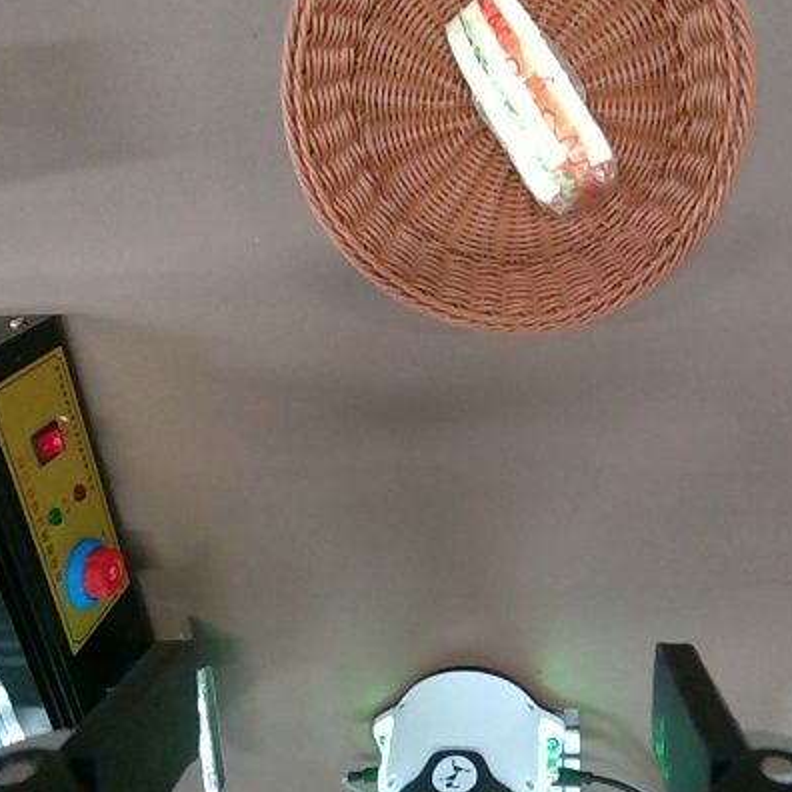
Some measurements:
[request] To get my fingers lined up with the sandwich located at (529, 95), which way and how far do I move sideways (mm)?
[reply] Right 37 millimetres
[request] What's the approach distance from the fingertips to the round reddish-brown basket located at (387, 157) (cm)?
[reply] 40.8 centimetres
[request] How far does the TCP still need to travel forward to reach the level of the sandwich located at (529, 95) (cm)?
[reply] 31.4 centimetres
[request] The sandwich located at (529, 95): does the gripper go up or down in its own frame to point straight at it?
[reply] Up
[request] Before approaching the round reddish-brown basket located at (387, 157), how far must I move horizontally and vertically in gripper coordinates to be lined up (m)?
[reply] Left 0.057 metres, up 0.161 metres
